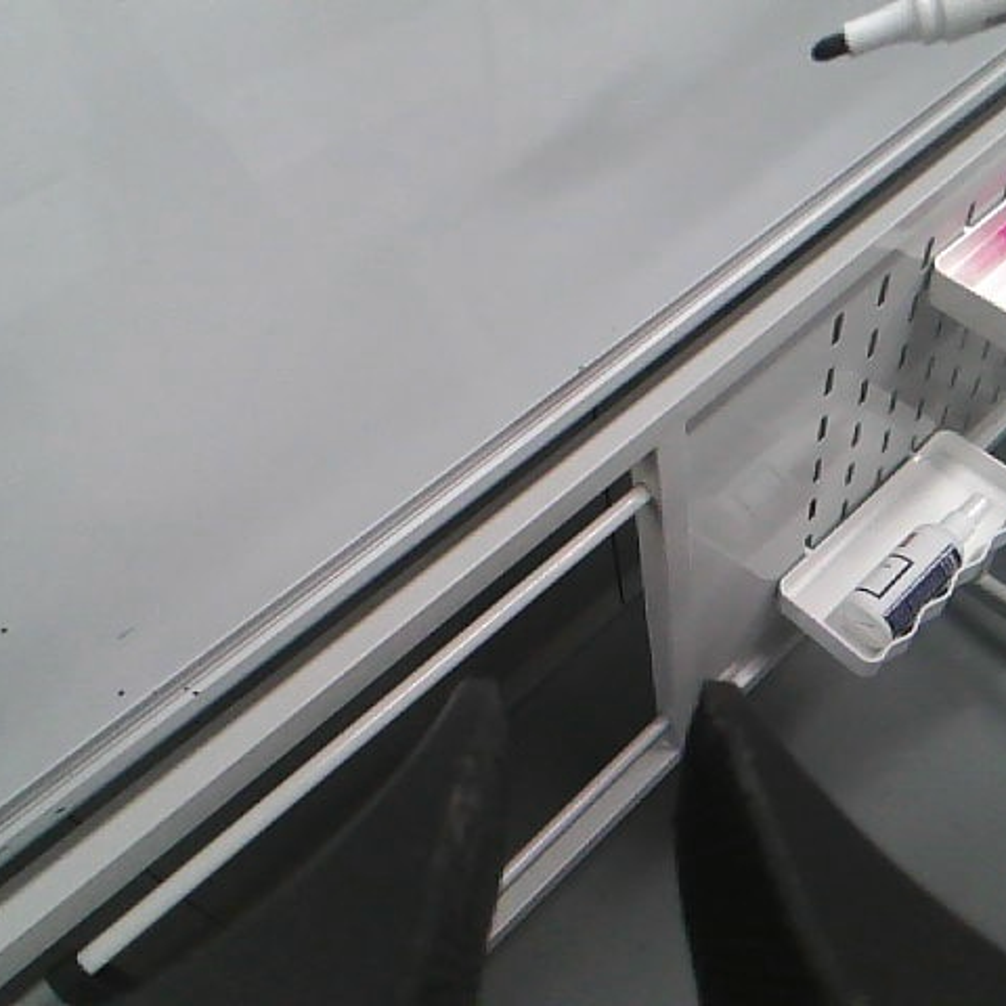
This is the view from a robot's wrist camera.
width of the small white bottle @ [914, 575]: 0.041 m
